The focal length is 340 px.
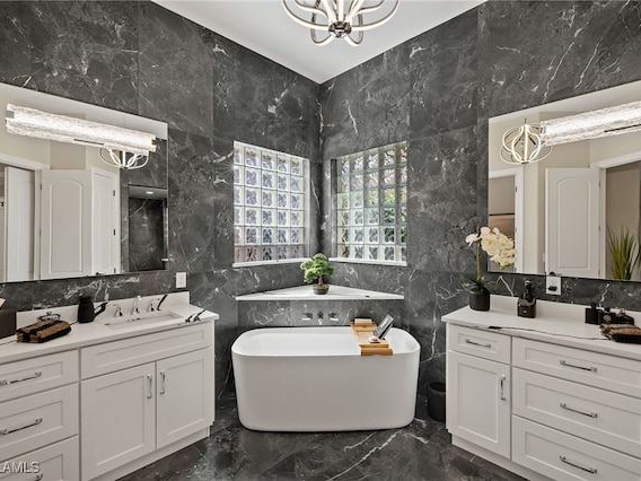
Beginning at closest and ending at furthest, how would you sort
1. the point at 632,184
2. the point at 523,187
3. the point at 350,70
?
1. the point at 632,184
2. the point at 523,187
3. the point at 350,70

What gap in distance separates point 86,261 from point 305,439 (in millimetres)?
1943

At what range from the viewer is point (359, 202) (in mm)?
3724

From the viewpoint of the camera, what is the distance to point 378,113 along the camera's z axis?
3.36 meters

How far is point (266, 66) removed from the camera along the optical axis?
11.1 ft

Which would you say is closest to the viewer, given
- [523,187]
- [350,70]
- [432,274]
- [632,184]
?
[632,184]

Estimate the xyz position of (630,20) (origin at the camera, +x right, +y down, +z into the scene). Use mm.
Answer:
(1869, -1325, 2011)

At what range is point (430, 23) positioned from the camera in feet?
9.40

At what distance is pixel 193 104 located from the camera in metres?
2.83

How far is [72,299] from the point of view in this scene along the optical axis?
2.23 m

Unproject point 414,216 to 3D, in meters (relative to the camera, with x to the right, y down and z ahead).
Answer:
(0.87, -0.22, 3.08)

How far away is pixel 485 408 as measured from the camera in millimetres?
2104

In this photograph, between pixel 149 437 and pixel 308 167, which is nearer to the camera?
pixel 149 437

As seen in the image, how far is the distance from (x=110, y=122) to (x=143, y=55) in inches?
23.4

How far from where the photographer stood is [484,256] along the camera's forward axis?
264 cm

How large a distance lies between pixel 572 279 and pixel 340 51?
2.78 metres

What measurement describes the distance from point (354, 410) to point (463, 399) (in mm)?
753

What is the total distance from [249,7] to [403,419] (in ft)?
11.1

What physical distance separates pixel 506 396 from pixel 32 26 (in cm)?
368

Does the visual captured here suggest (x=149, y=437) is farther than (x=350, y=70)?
No

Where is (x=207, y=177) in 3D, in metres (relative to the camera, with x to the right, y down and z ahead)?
(-0.98, -0.54, 2.92)

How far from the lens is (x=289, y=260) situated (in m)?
3.74

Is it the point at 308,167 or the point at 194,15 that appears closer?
the point at 194,15
